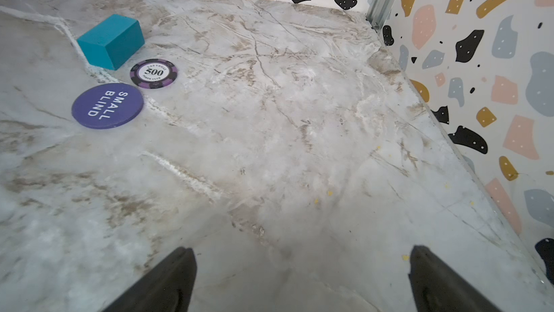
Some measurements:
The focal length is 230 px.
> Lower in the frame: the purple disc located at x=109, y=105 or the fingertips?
the fingertips
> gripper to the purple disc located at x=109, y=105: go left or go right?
left
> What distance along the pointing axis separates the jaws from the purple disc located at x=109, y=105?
11.4 cm
